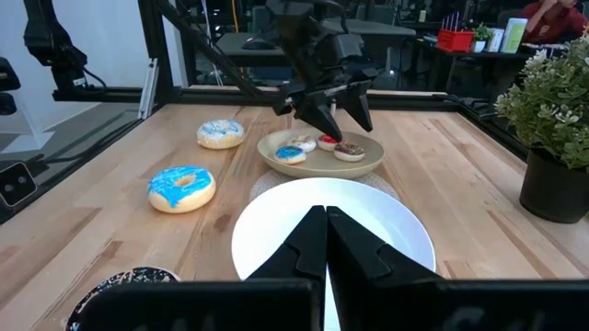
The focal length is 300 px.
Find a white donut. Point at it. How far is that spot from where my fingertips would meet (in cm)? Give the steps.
Where the fingertips would meet: at (329, 218), depth ≈ 10.9 cm
White donut: at (219, 134), depth ≈ 51.8 cm
Ahead = object depth − fingertip depth = 51.8 − 10.9 = 40.9 cm
Right of the fingertips ≈ -14.9 cm
Down from the fingertips ≈ -7.4 cm
Distance = √(ahead² + right² + down²) = √(40.9² + (-14.9)² + (-7.4)²) = 44.2 cm
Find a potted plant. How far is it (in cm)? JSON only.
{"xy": [545, 106], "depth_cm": 31.3}
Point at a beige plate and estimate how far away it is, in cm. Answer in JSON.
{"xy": [324, 162], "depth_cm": 47.2}
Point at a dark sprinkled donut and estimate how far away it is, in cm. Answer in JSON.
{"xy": [144, 274], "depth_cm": 24.7}
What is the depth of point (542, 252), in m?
0.321
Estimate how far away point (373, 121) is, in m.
0.671
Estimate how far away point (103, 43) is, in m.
2.750
